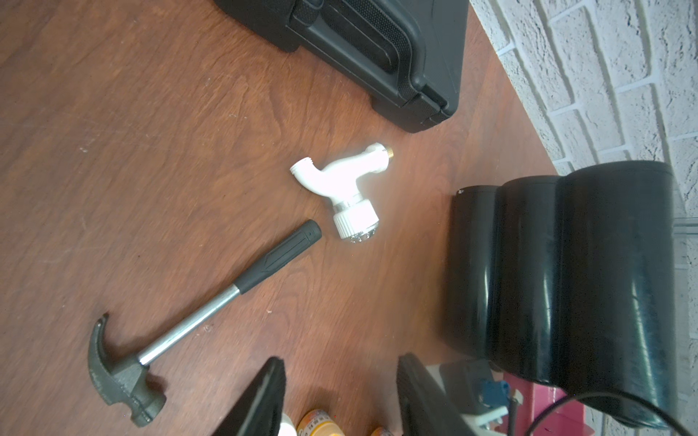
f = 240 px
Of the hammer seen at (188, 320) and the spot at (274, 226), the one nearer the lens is the hammer seen at (188, 320).
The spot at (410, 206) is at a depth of 298 mm.
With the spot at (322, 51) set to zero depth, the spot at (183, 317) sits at -32 mm.
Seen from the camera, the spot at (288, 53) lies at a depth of 213 mm.
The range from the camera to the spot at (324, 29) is 188 mm.
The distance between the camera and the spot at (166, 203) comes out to 163 mm.
